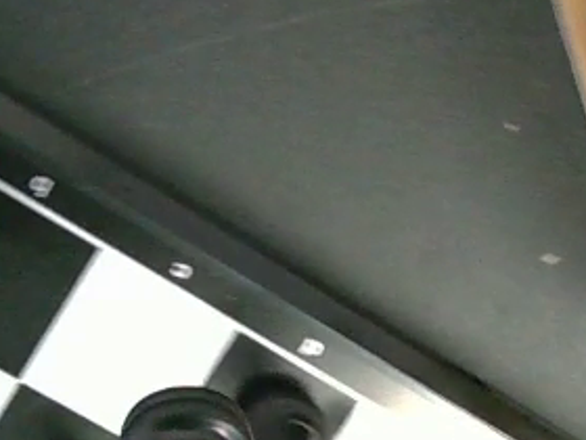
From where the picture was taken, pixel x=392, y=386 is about 17.4 centimeters away.
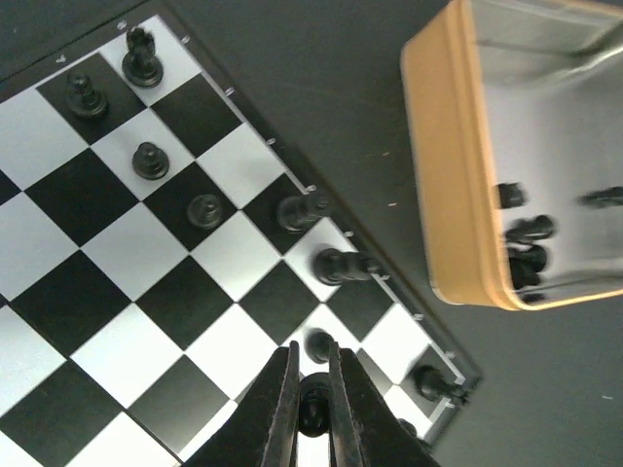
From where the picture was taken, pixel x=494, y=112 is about 27.4 centimeters away.
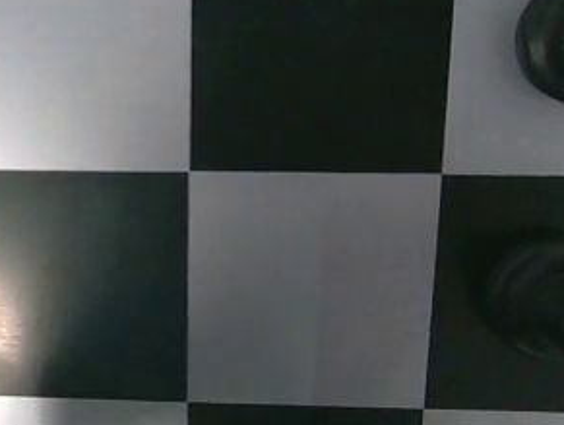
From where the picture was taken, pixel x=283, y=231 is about 9.9 centimeters away.
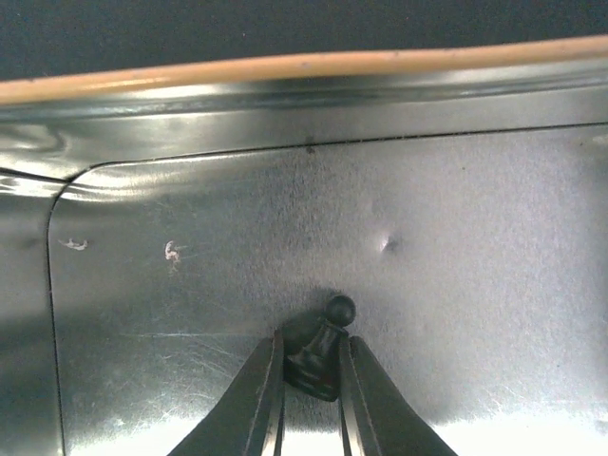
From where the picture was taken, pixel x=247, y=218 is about 9.8 centimeters away.
